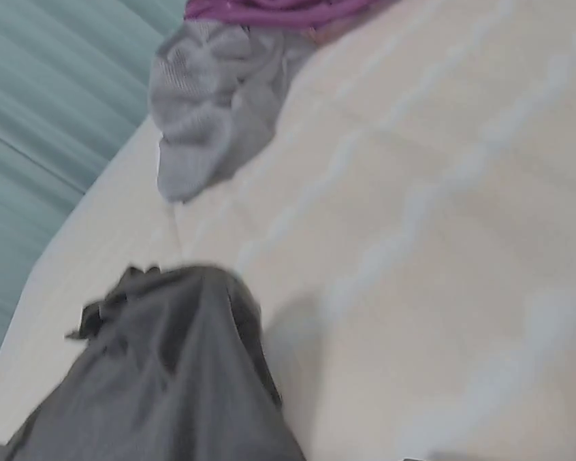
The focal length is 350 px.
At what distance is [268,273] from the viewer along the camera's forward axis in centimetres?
20.3

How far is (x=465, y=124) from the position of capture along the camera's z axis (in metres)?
0.174

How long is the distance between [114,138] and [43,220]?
56.3cm

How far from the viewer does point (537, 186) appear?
0.422 ft

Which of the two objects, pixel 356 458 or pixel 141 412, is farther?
pixel 141 412

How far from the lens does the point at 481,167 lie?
0.499 ft

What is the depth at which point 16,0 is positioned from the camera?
103.1 cm

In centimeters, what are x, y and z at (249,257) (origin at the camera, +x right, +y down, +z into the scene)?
(-2.4, 1.7, 22.4)

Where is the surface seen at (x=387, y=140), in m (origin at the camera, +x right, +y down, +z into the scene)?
(0.058, -0.052, 0.206)

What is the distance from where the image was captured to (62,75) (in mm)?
1243

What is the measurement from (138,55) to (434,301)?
1547 mm

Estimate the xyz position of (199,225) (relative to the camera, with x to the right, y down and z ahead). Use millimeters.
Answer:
(-77, -6, 302)

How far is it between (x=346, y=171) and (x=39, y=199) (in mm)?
1736

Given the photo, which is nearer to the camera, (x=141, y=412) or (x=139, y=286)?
(x=141, y=412)

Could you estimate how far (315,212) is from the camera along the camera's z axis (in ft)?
0.686

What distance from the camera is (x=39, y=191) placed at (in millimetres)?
1427

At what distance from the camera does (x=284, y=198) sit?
239 mm

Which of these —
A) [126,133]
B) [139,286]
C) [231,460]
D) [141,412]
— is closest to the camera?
[231,460]

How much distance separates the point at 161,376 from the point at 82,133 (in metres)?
1.547

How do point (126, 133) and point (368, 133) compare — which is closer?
point (368, 133)

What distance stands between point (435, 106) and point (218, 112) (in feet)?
0.566

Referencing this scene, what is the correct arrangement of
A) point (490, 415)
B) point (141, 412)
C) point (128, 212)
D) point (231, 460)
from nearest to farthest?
point (490, 415) → point (231, 460) → point (141, 412) → point (128, 212)

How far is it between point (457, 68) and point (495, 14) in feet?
0.202
